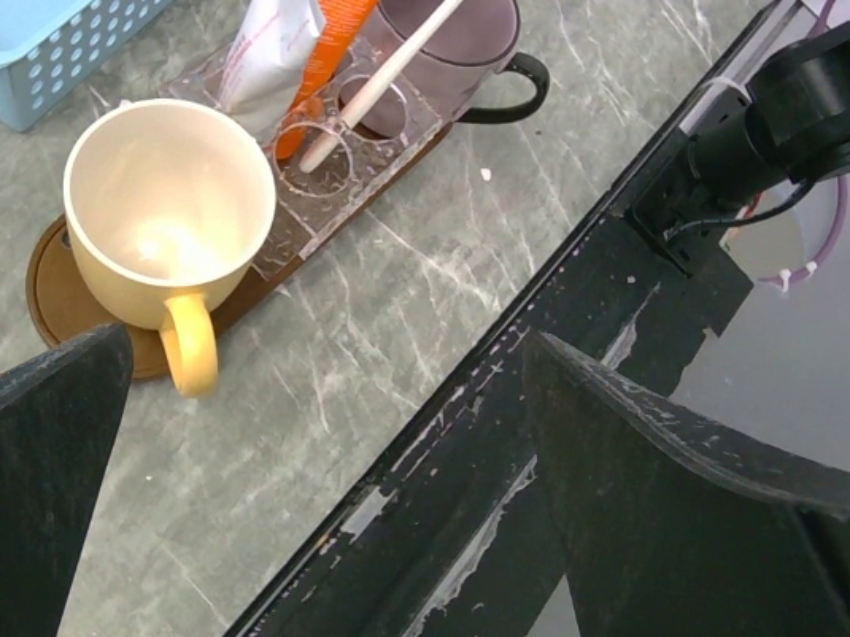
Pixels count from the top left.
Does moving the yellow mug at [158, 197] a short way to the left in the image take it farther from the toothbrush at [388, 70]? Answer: yes
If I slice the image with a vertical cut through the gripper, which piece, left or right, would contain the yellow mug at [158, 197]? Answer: left
